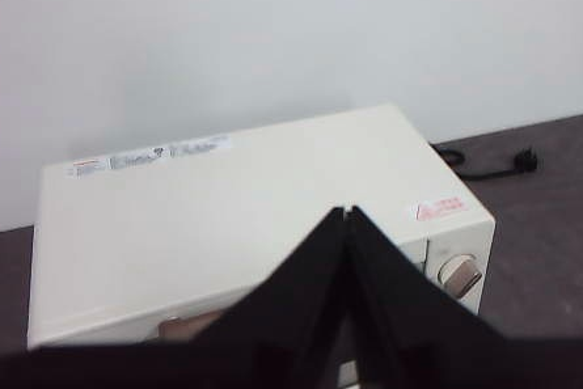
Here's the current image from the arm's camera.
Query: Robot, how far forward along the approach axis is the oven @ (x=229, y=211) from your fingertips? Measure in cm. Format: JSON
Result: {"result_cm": 33.4}
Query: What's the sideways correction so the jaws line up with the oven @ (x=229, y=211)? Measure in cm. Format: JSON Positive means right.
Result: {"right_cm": -9.8}
